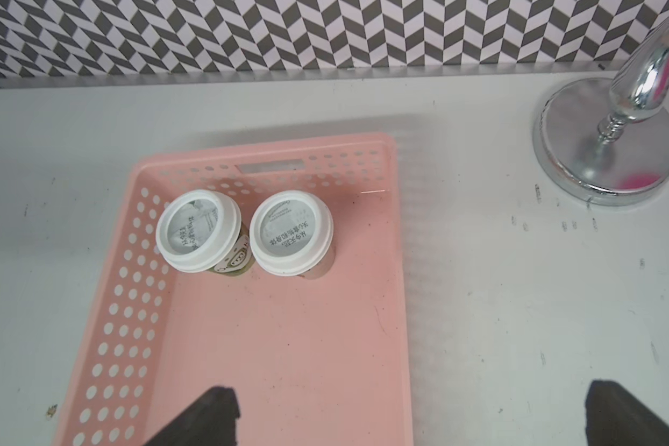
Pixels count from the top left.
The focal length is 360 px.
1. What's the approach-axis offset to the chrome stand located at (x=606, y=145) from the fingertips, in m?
about 0.309 m
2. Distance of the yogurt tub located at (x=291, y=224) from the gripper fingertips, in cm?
about 23.7 cm
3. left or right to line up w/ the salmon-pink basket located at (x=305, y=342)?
left
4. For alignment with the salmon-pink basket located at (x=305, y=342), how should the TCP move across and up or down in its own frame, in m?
left: 0.081 m, down: 0.185 m
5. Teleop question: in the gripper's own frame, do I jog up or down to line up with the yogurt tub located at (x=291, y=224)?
down
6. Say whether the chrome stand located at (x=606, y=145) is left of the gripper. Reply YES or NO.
NO
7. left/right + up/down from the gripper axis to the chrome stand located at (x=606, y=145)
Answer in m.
right: 0.231 m, down: 0.045 m
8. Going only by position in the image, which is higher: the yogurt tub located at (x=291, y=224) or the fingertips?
the yogurt tub located at (x=291, y=224)
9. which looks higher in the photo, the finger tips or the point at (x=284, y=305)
the point at (x=284, y=305)
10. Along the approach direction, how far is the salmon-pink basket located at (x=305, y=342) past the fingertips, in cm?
about 18.3 cm
